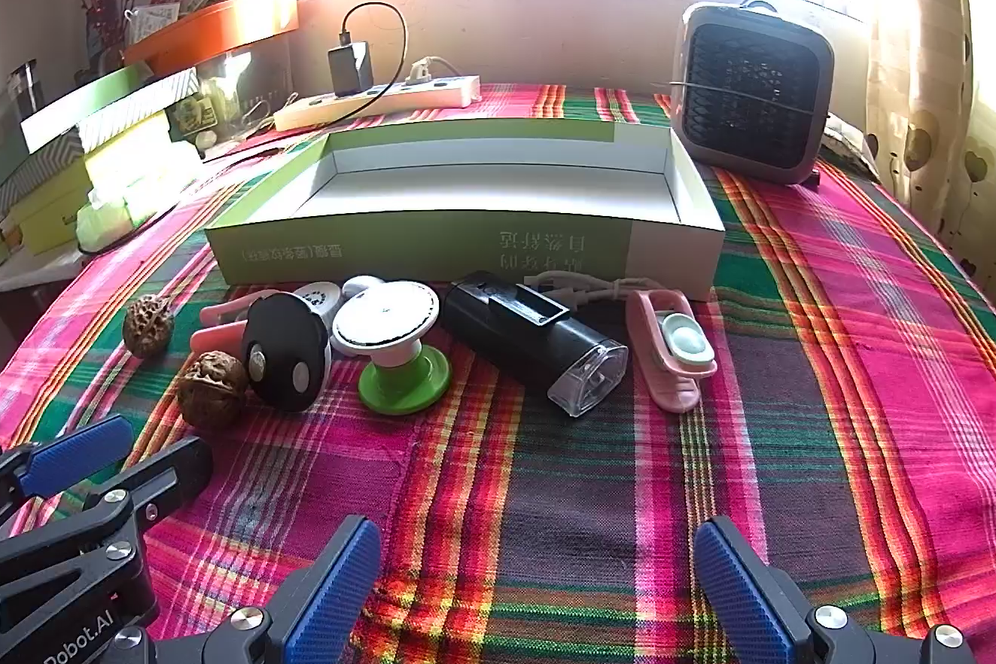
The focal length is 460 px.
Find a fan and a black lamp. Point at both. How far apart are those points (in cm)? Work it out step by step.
Fan: at (756, 95), depth ≈ 24.1 cm
Black lamp: at (530, 336), depth ≈ 14.3 cm
Gap in the image plane ≈ 24.5 cm
Depth gap = 24.1 − 14.3 = 9.8 cm
Straight-line distance = √(gap in the image plane² + depth gap²) = √(24.5² + 9.8²) = 26.4 cm
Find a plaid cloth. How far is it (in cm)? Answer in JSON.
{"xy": [876, 318], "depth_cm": 18.5}
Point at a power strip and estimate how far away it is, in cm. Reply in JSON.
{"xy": [385, 103], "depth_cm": 41.9}
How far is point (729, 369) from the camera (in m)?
0.160
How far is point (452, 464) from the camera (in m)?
0.135
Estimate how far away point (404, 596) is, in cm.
10.8
